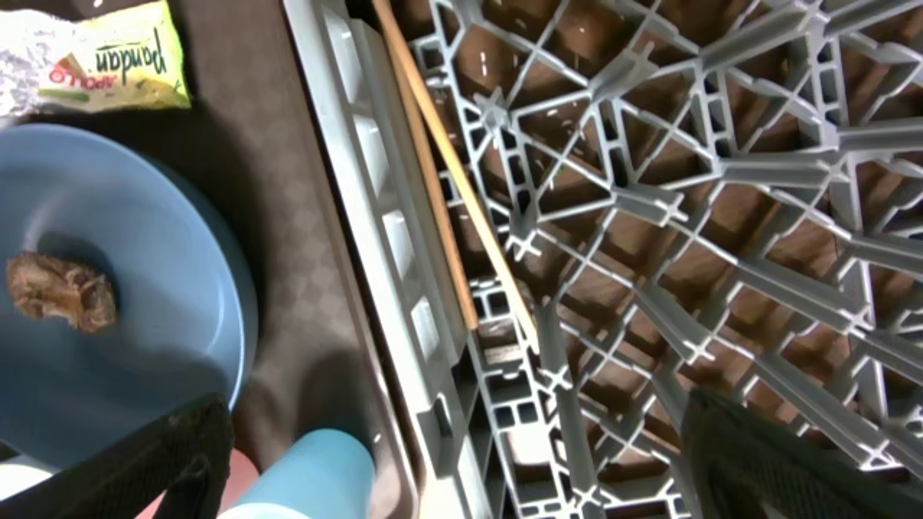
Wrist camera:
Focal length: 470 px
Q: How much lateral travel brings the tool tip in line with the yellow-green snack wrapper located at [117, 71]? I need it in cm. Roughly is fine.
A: Left: 20 cm
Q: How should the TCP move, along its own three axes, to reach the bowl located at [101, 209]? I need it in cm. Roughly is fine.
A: Left: 22 cm, then down: 2 cm, then forward: 20 cm
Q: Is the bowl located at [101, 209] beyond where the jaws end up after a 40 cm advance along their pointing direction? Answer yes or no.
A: No
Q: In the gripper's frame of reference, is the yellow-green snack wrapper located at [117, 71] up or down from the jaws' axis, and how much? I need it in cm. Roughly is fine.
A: Up: 6 cm
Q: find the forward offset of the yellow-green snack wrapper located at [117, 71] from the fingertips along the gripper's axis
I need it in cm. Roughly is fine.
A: ~21 cm
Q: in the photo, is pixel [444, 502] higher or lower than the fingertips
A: Lower
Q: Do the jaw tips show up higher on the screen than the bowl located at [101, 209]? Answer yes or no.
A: No
